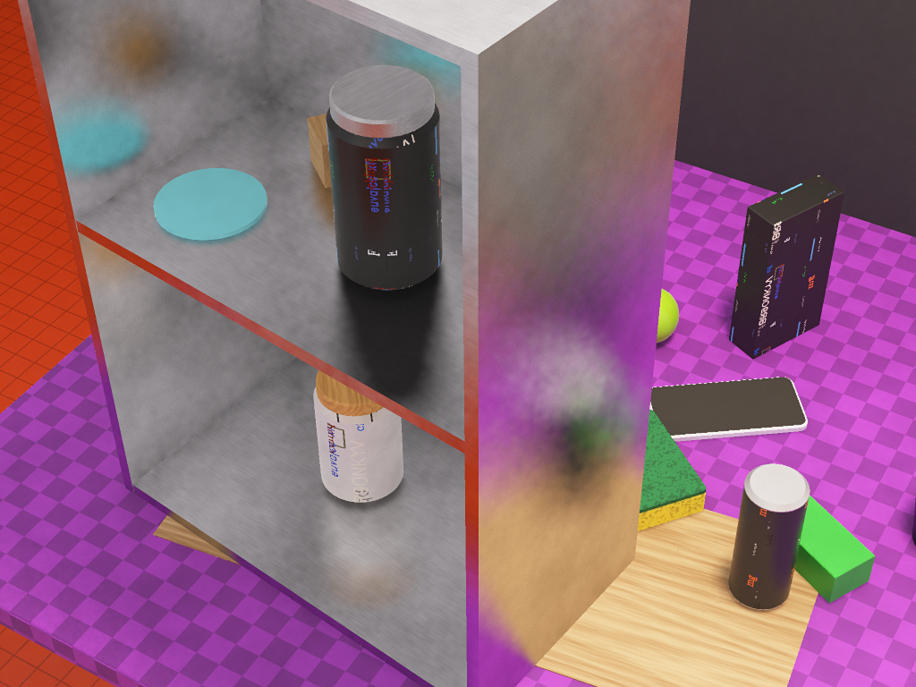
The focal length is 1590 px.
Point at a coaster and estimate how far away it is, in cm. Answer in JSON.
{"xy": [210, 204], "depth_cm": 127.0}
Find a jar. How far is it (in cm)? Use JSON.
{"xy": [385, 176], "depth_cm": 111.8}
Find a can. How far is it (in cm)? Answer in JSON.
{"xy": [767, 536], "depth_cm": 130.2}
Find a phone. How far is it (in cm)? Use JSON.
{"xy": [729, 409], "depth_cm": 154.3}
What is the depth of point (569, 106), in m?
0.969
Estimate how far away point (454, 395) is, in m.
1.110
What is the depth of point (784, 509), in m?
1.281
